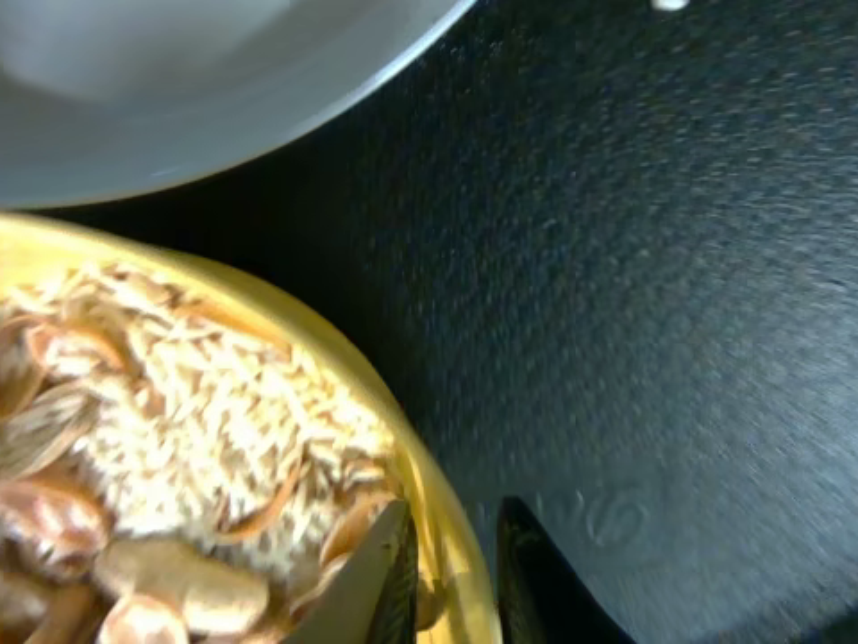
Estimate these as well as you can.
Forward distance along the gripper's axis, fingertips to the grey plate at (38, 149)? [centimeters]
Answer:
approximately 2.0 centimeters
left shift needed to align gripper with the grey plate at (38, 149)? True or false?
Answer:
true
